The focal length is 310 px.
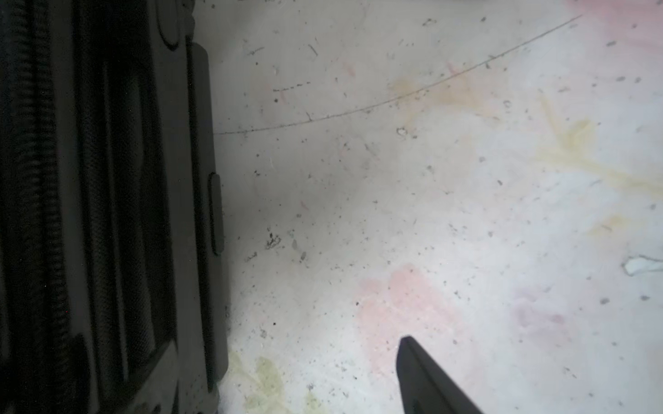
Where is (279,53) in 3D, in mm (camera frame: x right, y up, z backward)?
(-29, 78, -157)

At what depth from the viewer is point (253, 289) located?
0.177m

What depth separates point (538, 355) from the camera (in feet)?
0.526

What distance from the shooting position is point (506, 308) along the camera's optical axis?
16.0cm

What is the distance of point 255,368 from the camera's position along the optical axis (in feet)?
0.601

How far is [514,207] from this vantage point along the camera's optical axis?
0.153 meters

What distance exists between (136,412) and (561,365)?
175 millimetres

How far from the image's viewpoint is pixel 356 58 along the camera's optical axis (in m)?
0.153

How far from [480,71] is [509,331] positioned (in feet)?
0.375

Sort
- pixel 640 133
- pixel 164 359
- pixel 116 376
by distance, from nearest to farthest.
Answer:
pixel 164 359 → pixel 116 376 → pixel 640 133

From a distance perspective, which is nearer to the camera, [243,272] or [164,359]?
[164,359]

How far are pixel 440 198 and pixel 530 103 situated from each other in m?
0.054

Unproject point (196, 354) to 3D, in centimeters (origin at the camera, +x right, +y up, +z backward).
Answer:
(-5.9, -6.0, -13.1)

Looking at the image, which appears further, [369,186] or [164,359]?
[369,186]

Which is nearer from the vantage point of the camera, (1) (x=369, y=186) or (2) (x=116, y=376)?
(2) (x=116, y=376)

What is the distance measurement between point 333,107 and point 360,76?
19 mm

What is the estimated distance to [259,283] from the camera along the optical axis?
0.578 ft

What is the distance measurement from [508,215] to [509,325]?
0.160 ft

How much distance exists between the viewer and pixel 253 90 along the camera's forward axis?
0.530 feet

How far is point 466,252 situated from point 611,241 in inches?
2.20

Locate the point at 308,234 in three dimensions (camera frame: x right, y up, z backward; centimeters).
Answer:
(-1.3, -1.3, -16.8)

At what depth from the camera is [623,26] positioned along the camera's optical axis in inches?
5.45

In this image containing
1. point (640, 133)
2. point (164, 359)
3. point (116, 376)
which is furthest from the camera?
point (640, 133)
